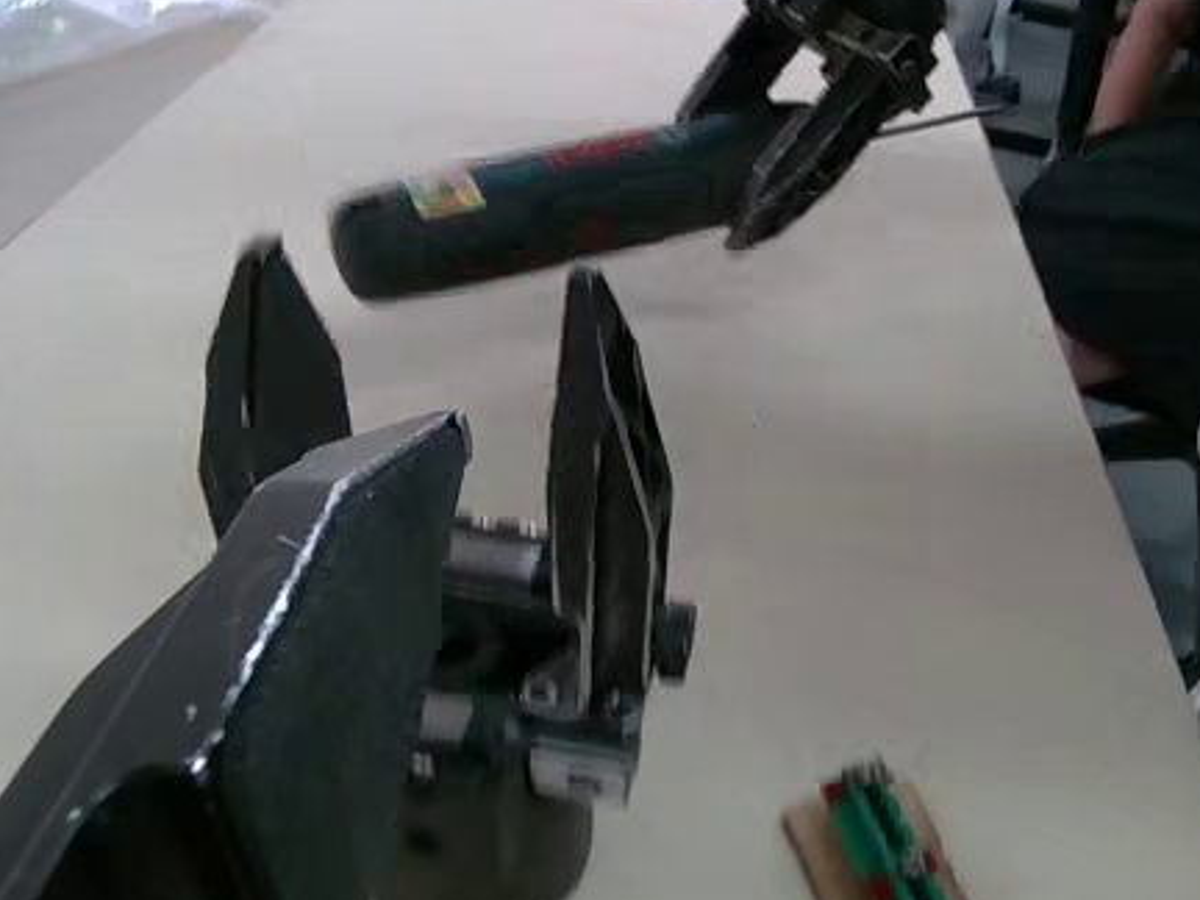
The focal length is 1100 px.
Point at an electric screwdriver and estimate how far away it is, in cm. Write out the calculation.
Position in the image: (515, 215)
Edge pixels: (334, 254), (757, 158)
Apparent span = sqrt((757 - 334)^2 + (254 - 158)^2) = 434 px
Physical span: about 13.6 cm
Distance from the camera = focal length * physical span / apparent span = 1100 * 13.6 / 434 = 34.5 cm
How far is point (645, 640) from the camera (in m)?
0.181
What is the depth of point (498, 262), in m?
0.331
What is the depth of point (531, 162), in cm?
33.7
